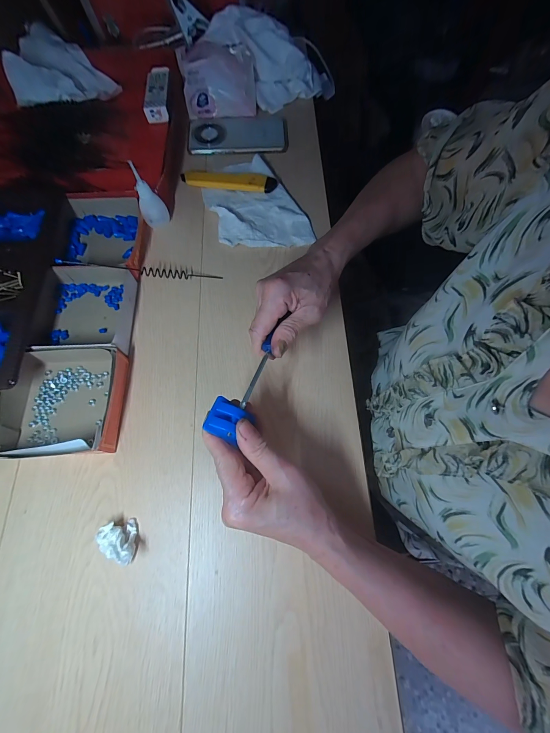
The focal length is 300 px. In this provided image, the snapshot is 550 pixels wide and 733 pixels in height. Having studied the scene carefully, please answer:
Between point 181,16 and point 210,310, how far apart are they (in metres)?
0.586

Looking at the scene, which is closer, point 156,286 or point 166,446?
point 166,446

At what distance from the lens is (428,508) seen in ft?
0.850

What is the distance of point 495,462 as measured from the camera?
0.205 meters

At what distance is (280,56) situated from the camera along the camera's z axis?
1.715 ft

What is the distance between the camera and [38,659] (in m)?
0.285

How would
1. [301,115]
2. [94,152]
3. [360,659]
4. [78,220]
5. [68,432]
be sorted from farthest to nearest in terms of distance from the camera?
[301,115] > [94,152] > [78,220] > [68,432] > [360,659]

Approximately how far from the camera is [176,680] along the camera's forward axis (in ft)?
0.908

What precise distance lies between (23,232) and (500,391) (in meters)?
0.610

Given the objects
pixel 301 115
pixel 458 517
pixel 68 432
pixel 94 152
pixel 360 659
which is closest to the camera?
pixel 458 517

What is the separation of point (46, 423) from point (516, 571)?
472 mm

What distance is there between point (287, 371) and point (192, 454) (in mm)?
149

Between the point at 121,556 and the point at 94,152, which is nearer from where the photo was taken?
the point at 121,556

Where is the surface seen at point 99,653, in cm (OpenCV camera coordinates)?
(-16.5, 27.1, 28.9)

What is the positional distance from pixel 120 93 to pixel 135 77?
0.041 m

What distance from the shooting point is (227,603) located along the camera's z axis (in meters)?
0.294

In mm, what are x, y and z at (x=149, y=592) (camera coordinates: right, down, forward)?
(-124, 226, 303)

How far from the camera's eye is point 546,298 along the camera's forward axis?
19.8 centimetres

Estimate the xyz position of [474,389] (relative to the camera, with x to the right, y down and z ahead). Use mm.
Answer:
(159, 19, 235)

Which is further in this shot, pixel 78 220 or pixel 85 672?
pixel 78 220

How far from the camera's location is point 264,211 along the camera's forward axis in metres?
0.465

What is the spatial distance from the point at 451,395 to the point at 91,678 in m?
0.414

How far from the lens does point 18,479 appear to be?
34.2 centimetres
